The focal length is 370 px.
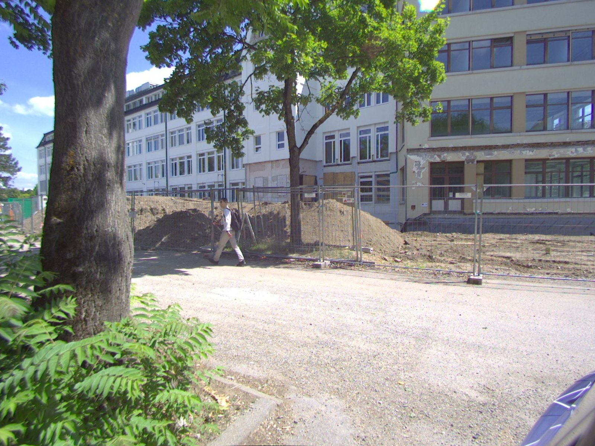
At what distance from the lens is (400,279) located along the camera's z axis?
8.12 m

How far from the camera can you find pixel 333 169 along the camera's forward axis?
36602 mm

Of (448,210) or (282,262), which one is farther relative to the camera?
(448,210)

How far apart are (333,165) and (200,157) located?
21.4 m

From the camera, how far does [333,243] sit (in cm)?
1140

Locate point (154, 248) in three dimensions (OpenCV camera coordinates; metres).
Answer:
(-5.16, 0.87, 12.91)

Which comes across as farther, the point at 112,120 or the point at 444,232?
the point at 444,232

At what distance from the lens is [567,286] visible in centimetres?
765

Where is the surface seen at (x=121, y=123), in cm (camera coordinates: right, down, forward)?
(-123, -67, 249)

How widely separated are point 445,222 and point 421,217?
5.14 feet

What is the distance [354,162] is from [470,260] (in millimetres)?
24763

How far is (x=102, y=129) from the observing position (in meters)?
2.33

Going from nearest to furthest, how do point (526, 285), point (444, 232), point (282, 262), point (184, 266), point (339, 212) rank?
1. point (526, 285)
2. point (184, 266)
3. point (282, 262)
4. point (339, 212)
5. point (444, 232)

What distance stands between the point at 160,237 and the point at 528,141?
24.1 meters

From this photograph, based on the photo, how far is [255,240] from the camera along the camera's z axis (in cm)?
1199

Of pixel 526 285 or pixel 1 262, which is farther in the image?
pixel 526 285

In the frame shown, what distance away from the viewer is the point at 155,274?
8.04m

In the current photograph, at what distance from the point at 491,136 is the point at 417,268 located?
20.1 meters

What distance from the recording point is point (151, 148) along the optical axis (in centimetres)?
5636

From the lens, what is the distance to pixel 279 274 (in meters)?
8.37

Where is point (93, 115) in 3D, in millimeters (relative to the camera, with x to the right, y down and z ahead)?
(-1329, -677, 2305)

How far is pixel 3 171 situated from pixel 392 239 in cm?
6324

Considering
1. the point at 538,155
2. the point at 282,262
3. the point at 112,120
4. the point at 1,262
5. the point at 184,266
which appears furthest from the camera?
the point at 538,155
